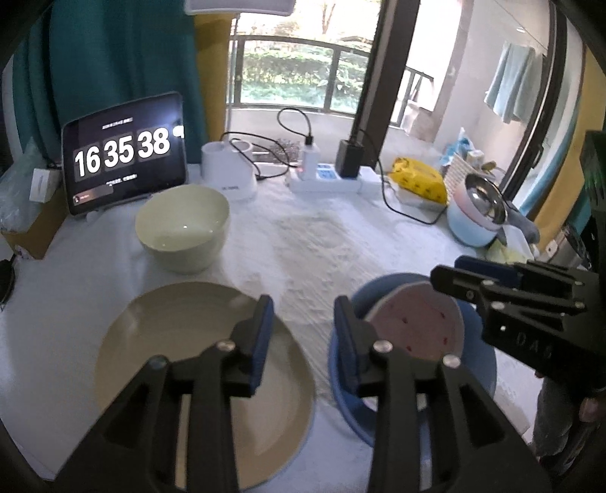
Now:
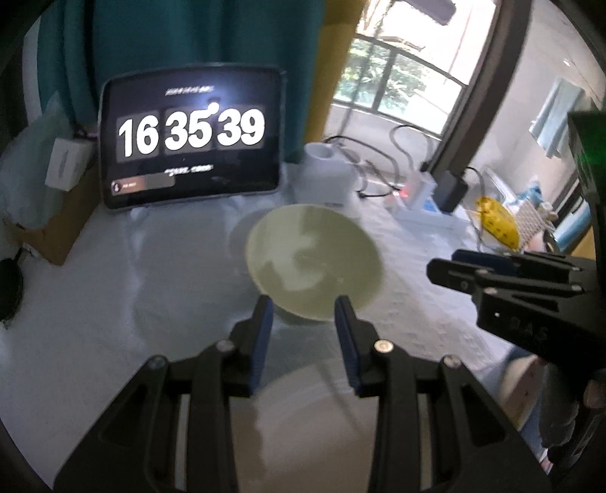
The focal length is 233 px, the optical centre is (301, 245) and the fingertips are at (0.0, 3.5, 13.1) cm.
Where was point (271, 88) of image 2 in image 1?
[171, 109]
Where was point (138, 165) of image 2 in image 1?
[89, 182]
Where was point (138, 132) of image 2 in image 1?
[87, 158]
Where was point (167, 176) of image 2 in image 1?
[108, 186]
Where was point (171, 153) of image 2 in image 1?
[109, 170]
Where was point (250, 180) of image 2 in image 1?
[165, 180]
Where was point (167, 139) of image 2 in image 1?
[106, 160]
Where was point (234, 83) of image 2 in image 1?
[145, 112]
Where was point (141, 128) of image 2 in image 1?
[89, 155]
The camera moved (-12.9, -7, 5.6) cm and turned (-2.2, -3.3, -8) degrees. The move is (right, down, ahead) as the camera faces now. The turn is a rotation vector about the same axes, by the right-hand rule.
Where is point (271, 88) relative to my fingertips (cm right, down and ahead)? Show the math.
Match in image 1: (171, 109)
Lens distortion: too large to triangulate
Estimated depth: about 24.8 cm
Right of the camera: about -3.8 cm
Down from the camera: about -20.2 cm
From the fingertips = (right, down, depth) - fingertips = (-3.8, -20.2, 24.8) - (0.0, 3.5, 13.1) = (-3.8, -23.7, 11.7) cm
Between the fingers? no
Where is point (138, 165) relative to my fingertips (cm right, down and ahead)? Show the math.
Match in image 1: (89, 182)
Lens distortion: too large to triangulate
Estimated depth: about 21.8 cm
Right of the camera: about -19.6 cm
Down from the camera: about -9.6 cm
From the fingertips = (right, down, depth) - fingertips = (-19.6, -9.6, 21.8) - (0.0, 3.5, 13.1) = (-19.6, -13.1, 8.7) cm
Between the fingers? no
